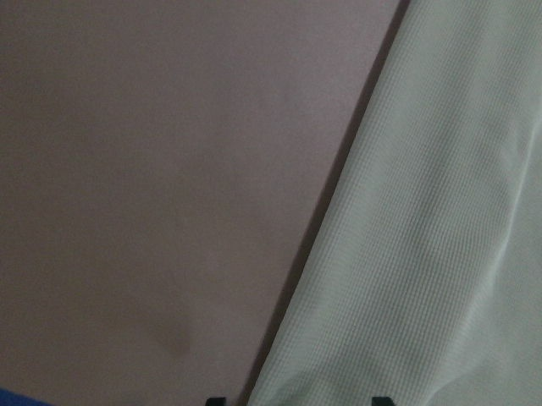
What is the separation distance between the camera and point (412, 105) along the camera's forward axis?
0.686 feet

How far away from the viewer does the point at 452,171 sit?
0.217 m

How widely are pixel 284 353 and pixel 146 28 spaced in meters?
0.154

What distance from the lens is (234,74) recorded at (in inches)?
6.87

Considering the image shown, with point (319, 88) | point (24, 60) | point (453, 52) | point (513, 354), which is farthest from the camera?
point (513, 354)

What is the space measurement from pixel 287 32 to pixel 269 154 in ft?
0.188

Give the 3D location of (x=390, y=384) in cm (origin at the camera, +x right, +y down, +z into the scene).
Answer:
(5.8, 8.7, 19.1)

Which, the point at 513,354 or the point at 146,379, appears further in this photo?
the point at 513,354

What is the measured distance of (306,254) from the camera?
194mm

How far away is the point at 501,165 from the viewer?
0.232m

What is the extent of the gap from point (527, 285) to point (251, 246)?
18.7cm

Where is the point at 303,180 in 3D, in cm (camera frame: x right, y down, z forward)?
(1.6, -1.2, 19.0)

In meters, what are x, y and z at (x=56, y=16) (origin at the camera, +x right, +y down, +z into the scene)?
(-0.081, -0.071, 0.147)

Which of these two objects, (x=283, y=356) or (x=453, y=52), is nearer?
(x=283, y=356)

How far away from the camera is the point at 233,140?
176mm

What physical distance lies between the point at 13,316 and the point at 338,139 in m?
0.158

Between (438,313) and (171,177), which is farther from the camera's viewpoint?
(438,313)

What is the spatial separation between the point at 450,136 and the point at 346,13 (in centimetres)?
8.7

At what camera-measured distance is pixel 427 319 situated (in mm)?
200

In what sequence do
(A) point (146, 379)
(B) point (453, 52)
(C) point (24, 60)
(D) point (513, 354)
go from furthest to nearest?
1. (D) point (513, 354)
2. (B) point (453, 52)
3. (A) point (146, 379)
4. (C) point (24, 60)

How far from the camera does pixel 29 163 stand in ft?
0.483

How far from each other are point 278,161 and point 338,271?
0.202ft

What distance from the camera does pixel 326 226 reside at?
0.193 meters
